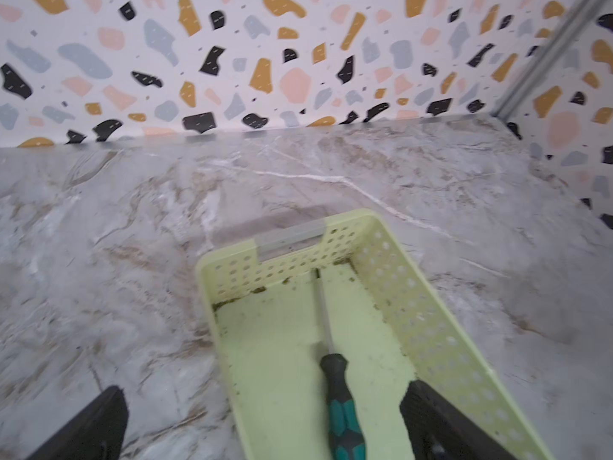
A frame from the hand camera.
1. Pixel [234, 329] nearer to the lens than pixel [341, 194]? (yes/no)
Yes.
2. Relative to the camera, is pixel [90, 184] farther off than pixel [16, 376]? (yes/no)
Yes.
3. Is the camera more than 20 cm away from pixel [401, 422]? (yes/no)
Yes.
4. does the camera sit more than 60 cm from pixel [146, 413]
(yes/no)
No.
